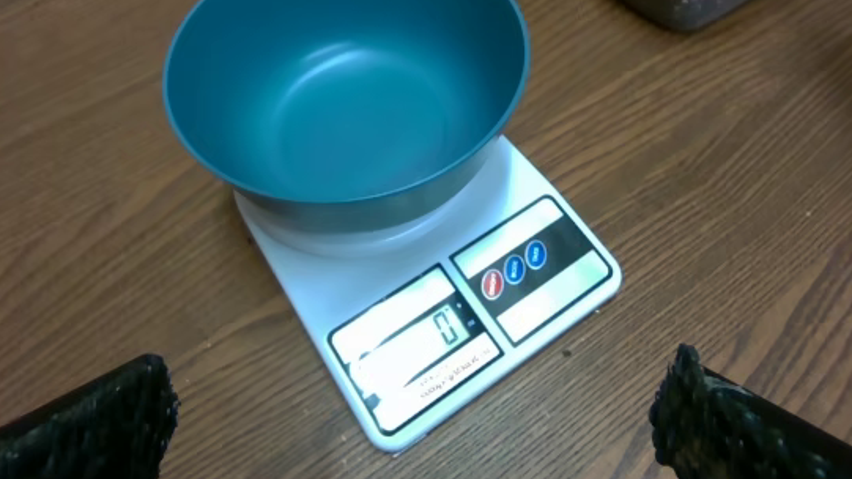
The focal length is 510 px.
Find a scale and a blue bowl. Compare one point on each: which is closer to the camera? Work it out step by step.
Scale: at (432, 298), depth ≈ 25.7 cm
Blue bowl: at (348, 63), depth ≈ 31.2 cm
Depths: 25.7 < 31.2
Closer: scale
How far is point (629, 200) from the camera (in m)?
0.30
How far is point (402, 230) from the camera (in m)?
0.26
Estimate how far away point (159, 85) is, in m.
0.37
